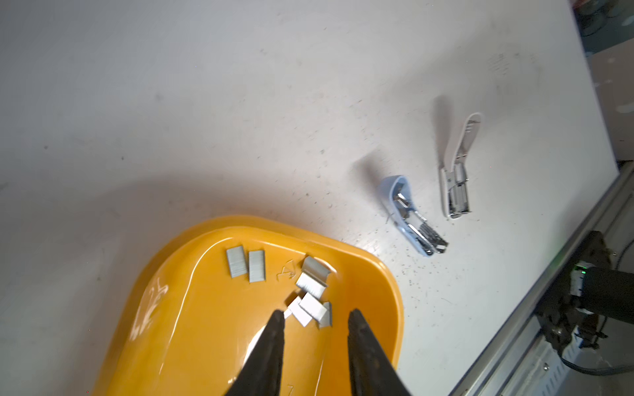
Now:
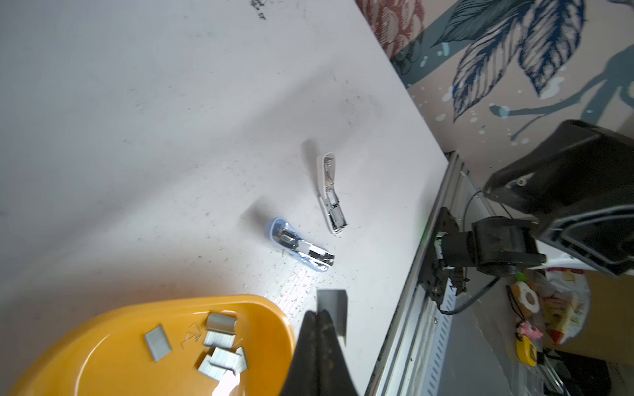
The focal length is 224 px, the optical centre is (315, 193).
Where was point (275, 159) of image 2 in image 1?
[402, 110]
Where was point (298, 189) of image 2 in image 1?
[418, 152]
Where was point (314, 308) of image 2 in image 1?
[407, 293]
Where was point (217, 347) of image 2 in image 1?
[308, 293]
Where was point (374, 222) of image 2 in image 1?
[498, 220]
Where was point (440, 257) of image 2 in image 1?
[575, 294]
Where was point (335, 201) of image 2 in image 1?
[461, 178]
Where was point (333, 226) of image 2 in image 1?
[450, 209]
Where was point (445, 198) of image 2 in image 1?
[600, 220]
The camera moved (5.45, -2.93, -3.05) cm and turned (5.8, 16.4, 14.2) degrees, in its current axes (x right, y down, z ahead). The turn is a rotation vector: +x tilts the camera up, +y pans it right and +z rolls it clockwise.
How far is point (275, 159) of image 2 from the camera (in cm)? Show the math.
Same point in image 1: (402, 110)
Lens distortion: small
Without the rotation = (402, 110) rotated by (-5.8, -16.4, -14.2) degrees = (315, 129)
Parallax in x = 315 - 275 = 40 px
Pixels from centre = 315 - 315 = 0 px
Depth = (focal length * move right - pixels from centre * move ahead) / parallax = (224 * 5.45 - 0 * (-3.05)) / 40 = (1220.8 - 0) / 40 = 1220.8 / 40 = 30.5 cm
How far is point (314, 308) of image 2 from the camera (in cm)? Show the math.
Same point in image 1: (407, 293)
Lens distortion: small, but non-square pixels can throw off triangulation
Depth ≈ 28.0 cm
